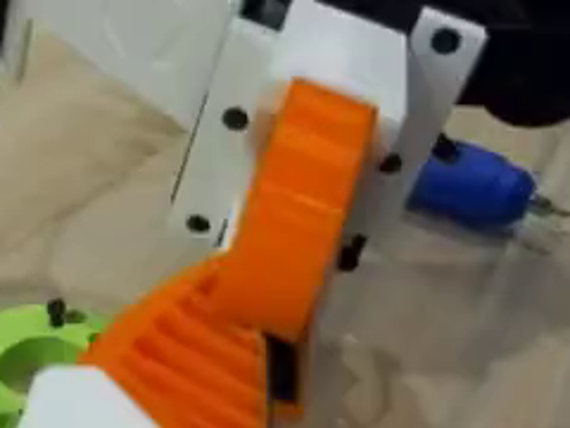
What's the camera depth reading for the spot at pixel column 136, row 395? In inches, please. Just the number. 5.0
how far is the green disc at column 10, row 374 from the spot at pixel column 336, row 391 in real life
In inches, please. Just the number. 5.8
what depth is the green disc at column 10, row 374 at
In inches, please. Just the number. 14.3
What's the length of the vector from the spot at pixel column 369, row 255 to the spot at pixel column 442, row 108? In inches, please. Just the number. 10.5
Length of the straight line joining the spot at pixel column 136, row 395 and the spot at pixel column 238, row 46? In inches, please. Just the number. 5.3
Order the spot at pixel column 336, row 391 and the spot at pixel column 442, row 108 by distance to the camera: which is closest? spot at pixel column 442, row 108
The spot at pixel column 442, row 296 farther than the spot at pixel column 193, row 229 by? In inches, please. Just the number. 8.1
